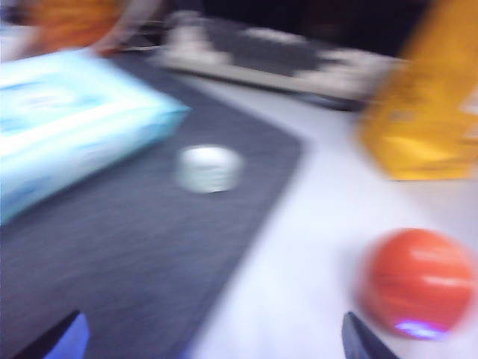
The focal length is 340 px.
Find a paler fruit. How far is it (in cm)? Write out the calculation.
Pixel: (418, 281)
Edge pixels: (402, 336), (434, 231)
Span in pixels = √((434 − 402)² + (336 − 231)²) = 110 px
True span ≈ 7.5 cm
Distance from the camera = focal length × true span ÷ span in pixels = 340 × 7.5 ÷ 110 = 23.2 cm
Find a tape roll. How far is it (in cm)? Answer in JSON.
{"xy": [209, 167], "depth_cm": 28.1}
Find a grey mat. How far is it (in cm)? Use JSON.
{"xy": [149, 247], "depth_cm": 22.6}
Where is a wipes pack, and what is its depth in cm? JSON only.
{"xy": [75, 126], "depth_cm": 23.8}
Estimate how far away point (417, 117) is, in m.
0.38
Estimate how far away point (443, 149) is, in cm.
39.2
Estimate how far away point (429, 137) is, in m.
0.39
